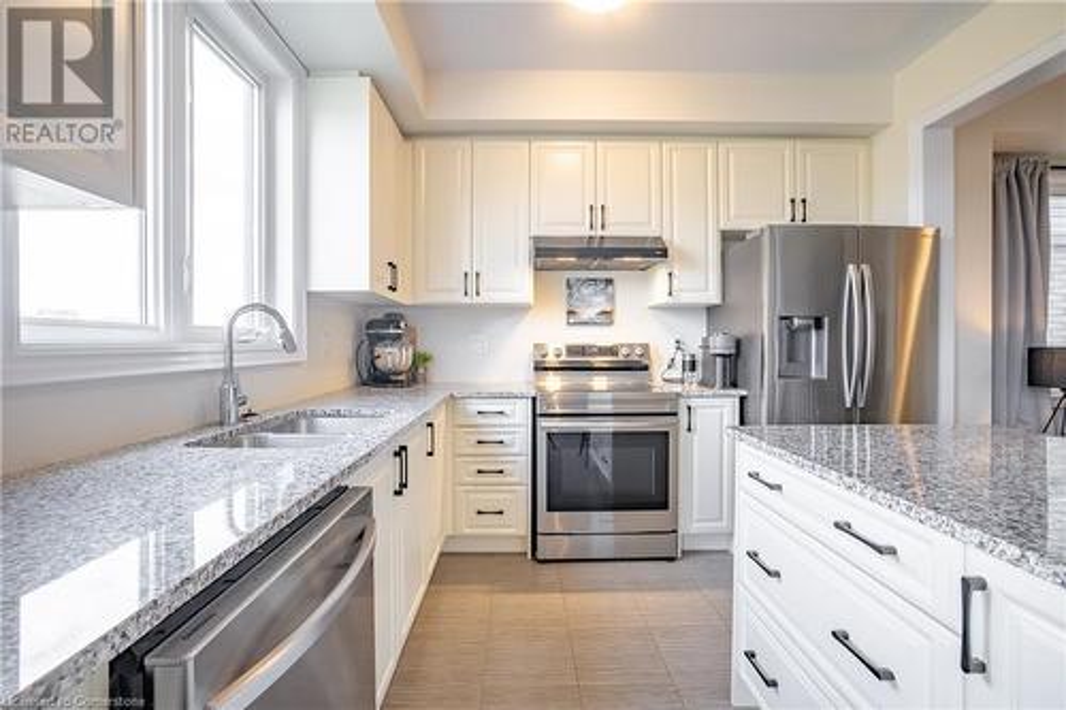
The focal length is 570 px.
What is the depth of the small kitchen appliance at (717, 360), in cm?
314.8
